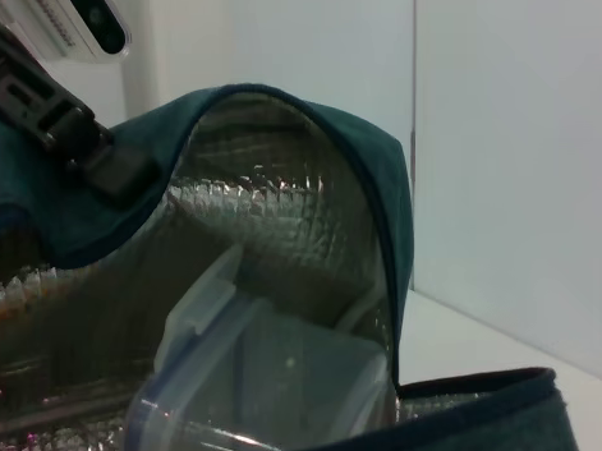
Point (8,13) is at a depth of forty centimetres.
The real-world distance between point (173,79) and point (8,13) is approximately sixty-eight centimetres.
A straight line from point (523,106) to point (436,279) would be seventeen centimetres long.
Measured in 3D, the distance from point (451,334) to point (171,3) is sixty-four centimetres.
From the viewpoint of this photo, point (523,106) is fifty-three centimetres away.
